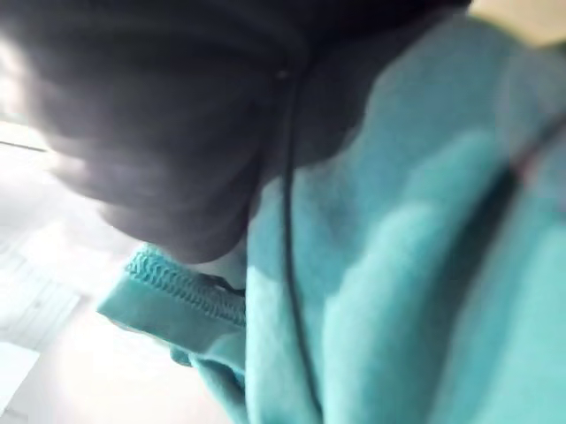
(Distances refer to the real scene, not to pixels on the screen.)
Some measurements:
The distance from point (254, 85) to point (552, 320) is 70 millimeters.
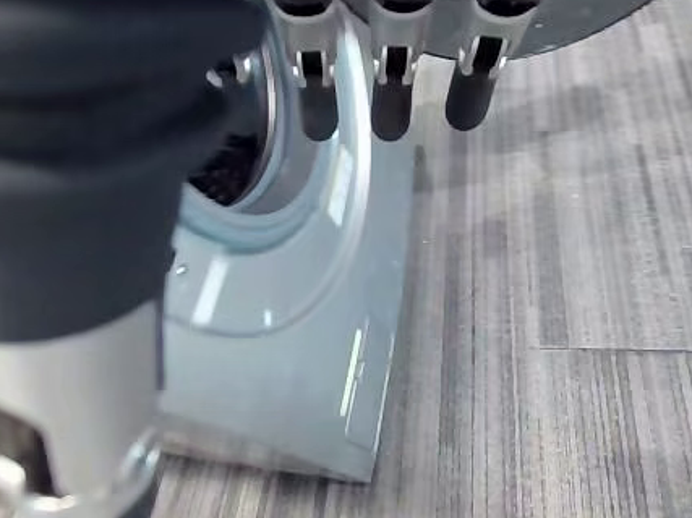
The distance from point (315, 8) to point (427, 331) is 521 millimeters.
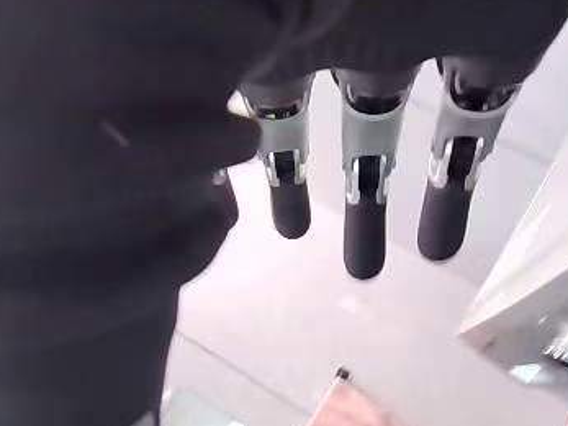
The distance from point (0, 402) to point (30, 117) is 38 millimeters.
